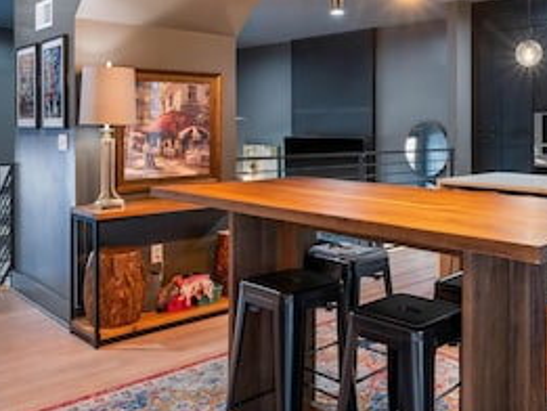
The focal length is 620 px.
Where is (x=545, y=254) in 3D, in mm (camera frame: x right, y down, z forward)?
(663, 117, 1472)

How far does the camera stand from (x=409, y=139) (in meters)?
8.09

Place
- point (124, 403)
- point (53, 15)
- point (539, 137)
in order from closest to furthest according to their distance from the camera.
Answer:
point (124, 403)
point (53, 15)
point (539, 137)

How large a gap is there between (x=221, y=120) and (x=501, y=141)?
3284mm

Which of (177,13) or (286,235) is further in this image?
(177,13)

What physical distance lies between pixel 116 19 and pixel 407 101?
4.91m

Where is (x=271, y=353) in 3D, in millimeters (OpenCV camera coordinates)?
(7, 619, 2800)

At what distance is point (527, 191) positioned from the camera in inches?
155

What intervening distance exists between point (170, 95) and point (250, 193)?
2153 mm

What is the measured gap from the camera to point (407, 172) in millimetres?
8100

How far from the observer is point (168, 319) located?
4.24 m

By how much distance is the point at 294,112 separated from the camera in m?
9.82

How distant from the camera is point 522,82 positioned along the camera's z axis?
6.14 metres

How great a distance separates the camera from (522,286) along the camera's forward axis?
1.98 m

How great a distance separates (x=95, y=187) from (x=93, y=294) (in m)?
0.71

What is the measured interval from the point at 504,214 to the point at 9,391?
2616 mm

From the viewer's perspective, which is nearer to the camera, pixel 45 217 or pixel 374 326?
pixel 374 326

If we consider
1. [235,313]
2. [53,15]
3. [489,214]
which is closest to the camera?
[489,214]

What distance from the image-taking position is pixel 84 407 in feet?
10.4

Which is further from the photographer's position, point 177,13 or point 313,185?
point 177,13

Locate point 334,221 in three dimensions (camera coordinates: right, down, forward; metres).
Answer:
(0.20, 0.04, 1.98)

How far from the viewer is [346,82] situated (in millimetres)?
8863

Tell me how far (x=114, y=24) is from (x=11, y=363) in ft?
6.96
